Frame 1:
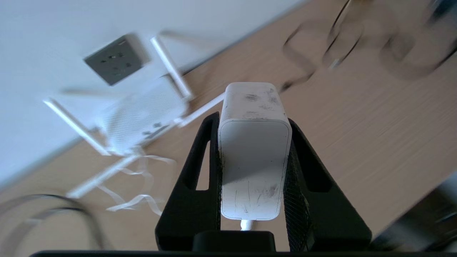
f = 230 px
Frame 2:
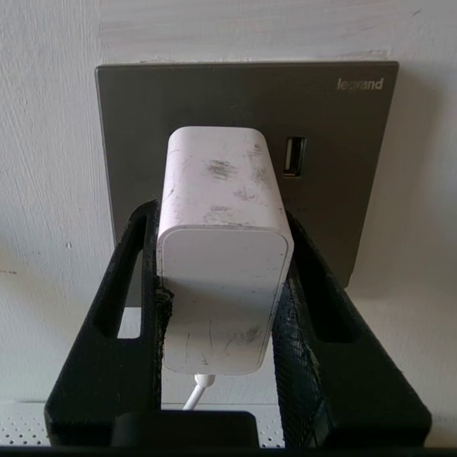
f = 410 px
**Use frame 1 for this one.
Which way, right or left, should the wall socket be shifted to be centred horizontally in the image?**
right

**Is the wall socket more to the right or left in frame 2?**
right

